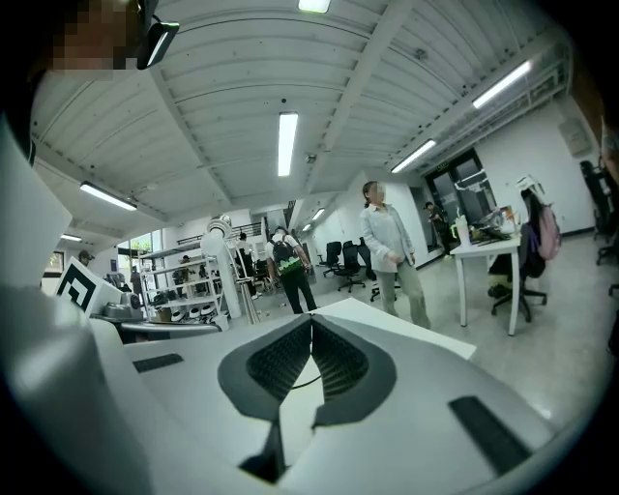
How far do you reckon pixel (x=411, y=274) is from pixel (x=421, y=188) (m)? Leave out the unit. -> 4.03
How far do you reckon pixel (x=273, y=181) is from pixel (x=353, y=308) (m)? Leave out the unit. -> 3.20
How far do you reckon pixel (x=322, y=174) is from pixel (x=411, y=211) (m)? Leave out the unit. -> 2.48
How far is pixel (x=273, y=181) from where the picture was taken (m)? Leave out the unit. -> 3.09
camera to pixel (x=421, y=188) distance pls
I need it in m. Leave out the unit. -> 3.64
